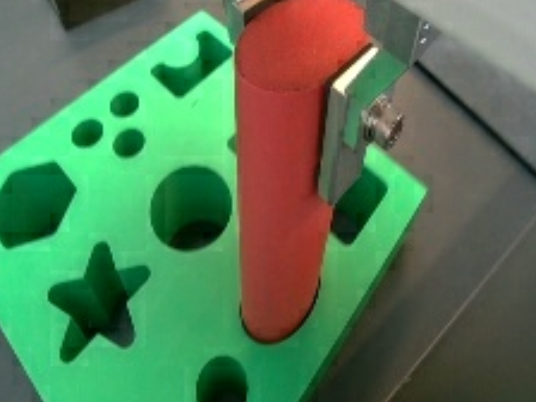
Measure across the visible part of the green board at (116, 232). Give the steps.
Actual size ≈ 23.4 cm
Opposite edges: (9, 148), (312, 386)
Size in the image = √((312 - 9)² + (386 - 148)²) = 385 px
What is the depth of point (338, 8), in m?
0.138
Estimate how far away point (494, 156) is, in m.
0.343
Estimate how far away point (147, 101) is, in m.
0.283
